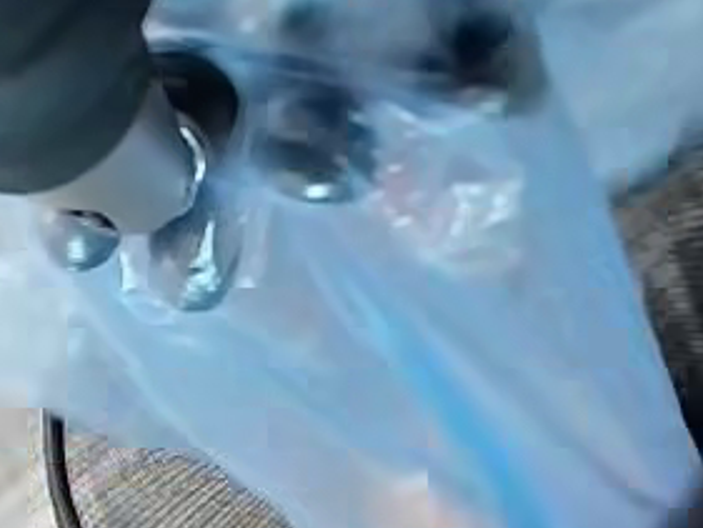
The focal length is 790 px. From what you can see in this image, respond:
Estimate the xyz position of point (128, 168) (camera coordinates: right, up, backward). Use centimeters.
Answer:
(-2.6, 1.1, -9.0)

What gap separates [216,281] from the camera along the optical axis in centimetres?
12.2

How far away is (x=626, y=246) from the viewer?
0.542 feet

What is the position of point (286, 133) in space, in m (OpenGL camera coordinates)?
(-0.009, 0.019, -0.116)

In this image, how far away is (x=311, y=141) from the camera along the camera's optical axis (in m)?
0.117

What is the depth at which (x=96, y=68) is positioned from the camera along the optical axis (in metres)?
0.065

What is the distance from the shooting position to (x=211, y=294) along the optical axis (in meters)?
0.123

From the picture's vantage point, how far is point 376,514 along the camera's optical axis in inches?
5.70

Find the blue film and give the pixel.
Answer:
(514, 321)

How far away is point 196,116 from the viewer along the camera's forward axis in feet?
0.382

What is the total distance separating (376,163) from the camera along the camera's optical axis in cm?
11.8
